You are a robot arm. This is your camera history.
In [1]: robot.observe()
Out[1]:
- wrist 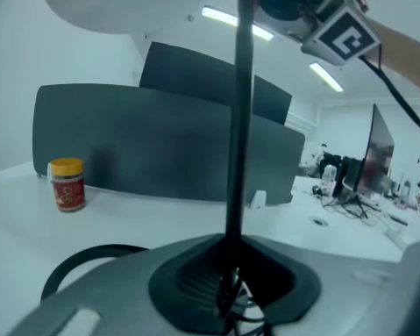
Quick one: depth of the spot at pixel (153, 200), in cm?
33.5
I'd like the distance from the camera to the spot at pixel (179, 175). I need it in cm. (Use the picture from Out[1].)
32.7
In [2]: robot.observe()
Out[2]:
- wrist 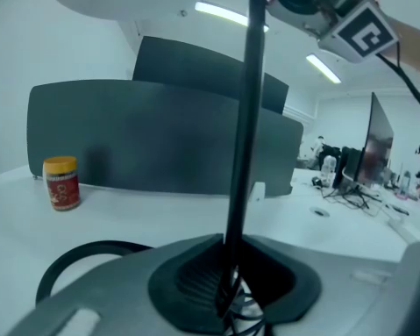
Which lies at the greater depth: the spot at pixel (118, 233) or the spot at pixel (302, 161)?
spot at pixel (302, 161)
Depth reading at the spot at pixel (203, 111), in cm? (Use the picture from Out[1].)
29.8
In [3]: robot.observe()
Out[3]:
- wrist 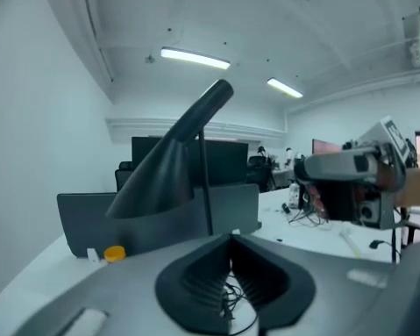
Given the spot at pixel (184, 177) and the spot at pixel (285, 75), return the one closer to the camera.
spot at pixel (184, 177)
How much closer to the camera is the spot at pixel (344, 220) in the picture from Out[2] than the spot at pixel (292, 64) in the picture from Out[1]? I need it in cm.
216.4
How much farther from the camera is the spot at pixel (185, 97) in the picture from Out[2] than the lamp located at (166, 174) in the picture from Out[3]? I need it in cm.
8.9
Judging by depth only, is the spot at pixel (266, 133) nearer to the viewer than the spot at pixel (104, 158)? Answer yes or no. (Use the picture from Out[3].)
no
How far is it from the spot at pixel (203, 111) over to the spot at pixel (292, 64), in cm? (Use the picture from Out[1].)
382.9
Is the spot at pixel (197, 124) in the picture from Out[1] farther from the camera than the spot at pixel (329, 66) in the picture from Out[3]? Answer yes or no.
no
